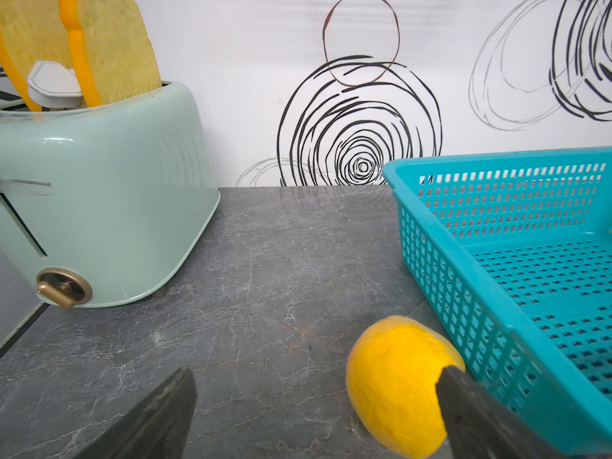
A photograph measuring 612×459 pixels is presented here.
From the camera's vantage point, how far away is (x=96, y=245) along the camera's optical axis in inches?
8.51

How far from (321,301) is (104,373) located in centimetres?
19.2

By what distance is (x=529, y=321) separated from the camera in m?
0.12

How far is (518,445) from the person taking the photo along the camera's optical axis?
5.8 cm

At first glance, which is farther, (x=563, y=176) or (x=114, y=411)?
(x=563, y=176)

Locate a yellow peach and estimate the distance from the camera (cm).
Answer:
(395, 381), 13.8 cm

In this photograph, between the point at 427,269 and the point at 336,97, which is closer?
the point at 427,269

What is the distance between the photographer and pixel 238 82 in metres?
0.43

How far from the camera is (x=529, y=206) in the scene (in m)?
0.32

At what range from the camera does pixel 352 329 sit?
0.24 m

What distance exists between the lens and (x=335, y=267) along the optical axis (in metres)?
0.30

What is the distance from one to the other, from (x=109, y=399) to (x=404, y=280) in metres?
0.28

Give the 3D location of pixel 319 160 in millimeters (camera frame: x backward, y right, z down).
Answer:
(-495, 28, -124)

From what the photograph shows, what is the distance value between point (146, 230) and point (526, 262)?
41.7 centimetres

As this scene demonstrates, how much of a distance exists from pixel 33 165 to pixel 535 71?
661mm

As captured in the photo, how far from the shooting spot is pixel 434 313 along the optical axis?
0.25m

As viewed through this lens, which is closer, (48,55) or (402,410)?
(402,410)

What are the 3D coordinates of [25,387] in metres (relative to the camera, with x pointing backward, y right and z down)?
(-0.209, -0.220, 0.117)
